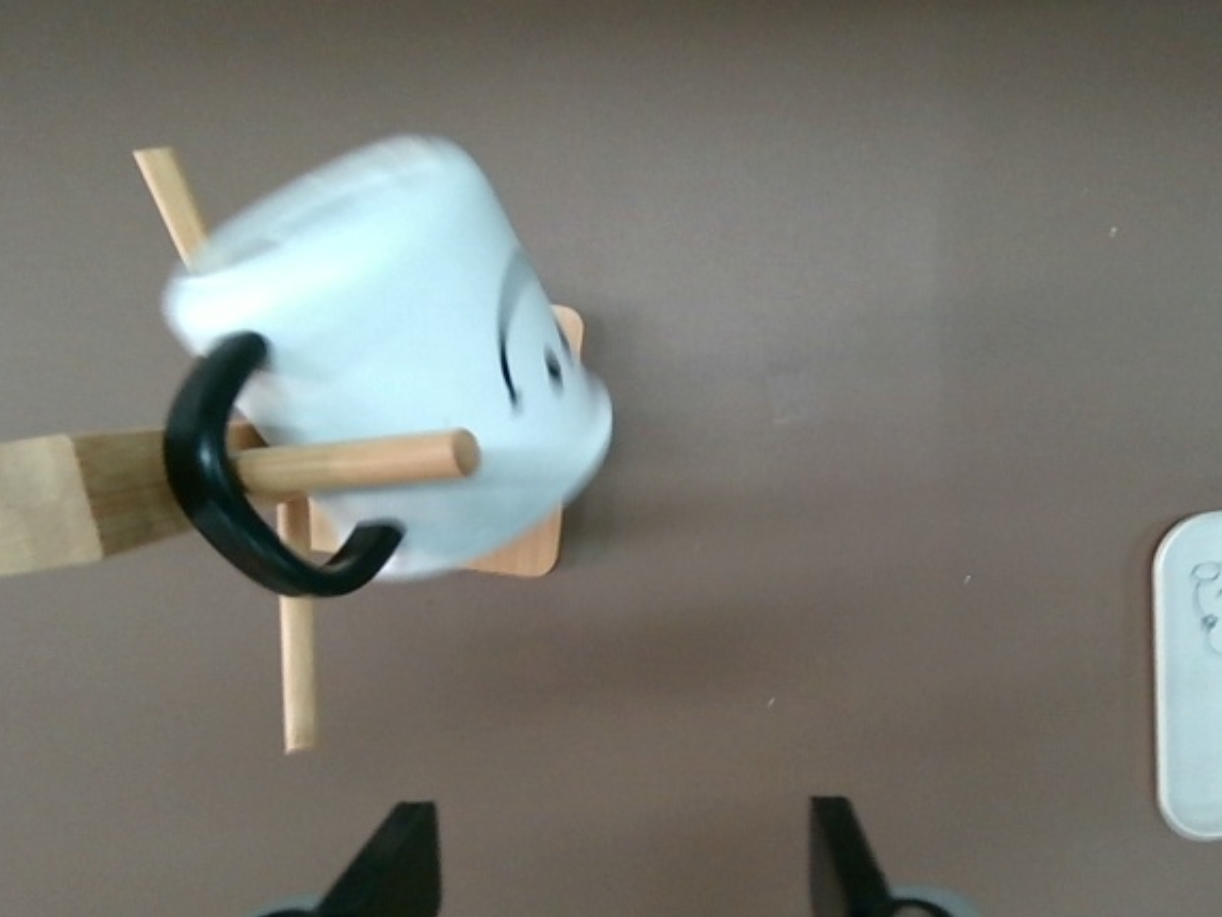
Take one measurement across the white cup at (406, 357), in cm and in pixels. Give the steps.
True size ~ 7.9 cm
Endpoints: (269, 440), (536, 280)
Apparent size = sqrt((536 - 269)**2 + (440 - 280)**2) = 311 px
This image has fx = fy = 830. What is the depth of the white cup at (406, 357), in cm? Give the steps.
Depth = focal length * true size / apparent size = 830 * 7.9 / 311 = 21.1 cm
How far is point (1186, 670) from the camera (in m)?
0.53
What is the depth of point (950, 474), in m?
0.51
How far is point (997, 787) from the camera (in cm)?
53.7
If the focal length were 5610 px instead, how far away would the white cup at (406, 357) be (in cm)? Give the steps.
Depth = focal length * true size / apparent size = 5610 * 7.9 / 311 = 142.5 cm
